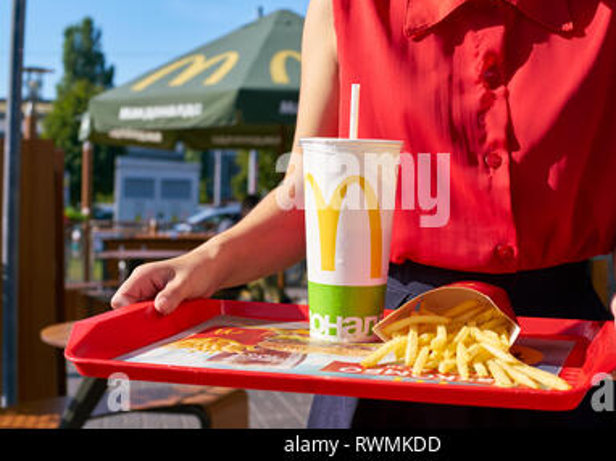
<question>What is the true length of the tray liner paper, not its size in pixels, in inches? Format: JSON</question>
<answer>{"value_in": 14}</answer>
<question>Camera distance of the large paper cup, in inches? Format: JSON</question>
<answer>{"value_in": 37}</answer>
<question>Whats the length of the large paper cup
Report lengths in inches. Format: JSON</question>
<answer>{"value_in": 6}</answer>
